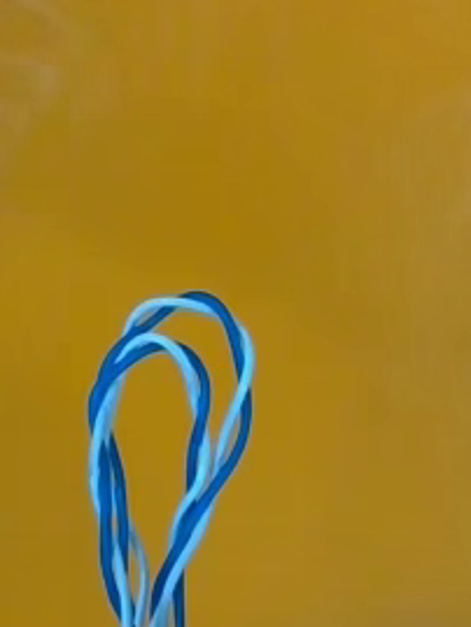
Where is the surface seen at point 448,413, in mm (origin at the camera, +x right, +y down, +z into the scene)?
(41, 20, 181)

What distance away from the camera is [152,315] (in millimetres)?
175

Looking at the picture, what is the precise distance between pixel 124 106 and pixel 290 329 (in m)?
0.052

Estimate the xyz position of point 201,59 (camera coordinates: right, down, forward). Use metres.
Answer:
(-0.006, -0.045, 0.167)

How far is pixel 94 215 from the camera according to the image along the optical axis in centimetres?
17.2

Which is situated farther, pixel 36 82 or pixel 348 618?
pixel 348 618

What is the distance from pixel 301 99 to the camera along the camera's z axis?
0.168 m

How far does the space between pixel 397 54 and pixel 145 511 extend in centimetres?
9.9

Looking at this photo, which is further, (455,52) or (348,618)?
(348,618)

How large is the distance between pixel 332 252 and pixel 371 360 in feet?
0.073

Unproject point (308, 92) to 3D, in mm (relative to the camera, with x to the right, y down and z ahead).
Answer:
(13, -39, 168)

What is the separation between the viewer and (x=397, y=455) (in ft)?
0.599

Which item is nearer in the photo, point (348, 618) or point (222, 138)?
point (222, 138)

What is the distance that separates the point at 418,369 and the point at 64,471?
0.073 metres

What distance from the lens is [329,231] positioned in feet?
0.569

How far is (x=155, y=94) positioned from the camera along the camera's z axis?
168 mm

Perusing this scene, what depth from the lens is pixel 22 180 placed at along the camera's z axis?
171 mm

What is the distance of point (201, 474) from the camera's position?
0.597 feet

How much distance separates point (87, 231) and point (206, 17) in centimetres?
4.4

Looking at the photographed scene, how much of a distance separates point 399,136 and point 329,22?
2.4cm

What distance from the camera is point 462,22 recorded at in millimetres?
166
